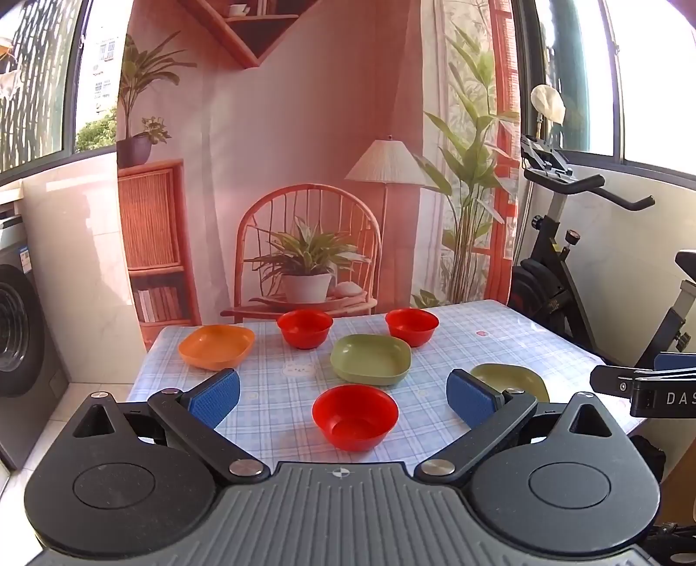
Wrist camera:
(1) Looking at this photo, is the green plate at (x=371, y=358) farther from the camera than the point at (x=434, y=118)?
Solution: no
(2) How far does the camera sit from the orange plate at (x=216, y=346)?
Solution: Somewhere near 64cm.
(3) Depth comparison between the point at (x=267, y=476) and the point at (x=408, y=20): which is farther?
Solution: The point at (x=408, y=20).
